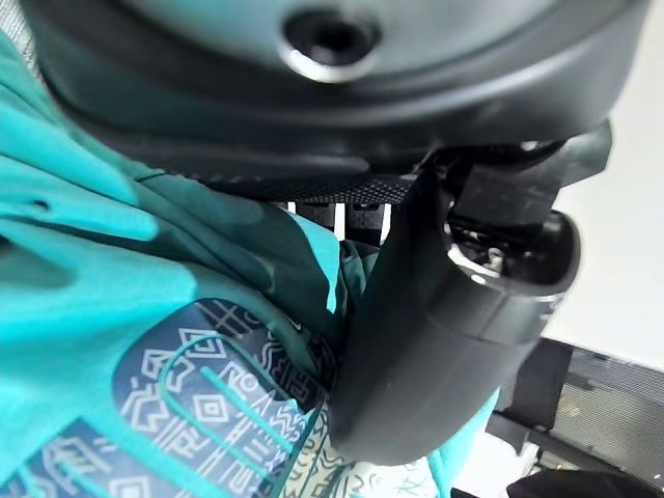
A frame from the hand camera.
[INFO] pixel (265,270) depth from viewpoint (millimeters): 83
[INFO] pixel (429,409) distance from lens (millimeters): 77
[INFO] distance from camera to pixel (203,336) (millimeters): 76
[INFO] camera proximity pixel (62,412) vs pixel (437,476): pixel (62,412)
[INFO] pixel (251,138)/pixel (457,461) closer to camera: pixel (251,138)
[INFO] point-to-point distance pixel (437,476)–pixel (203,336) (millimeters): 87
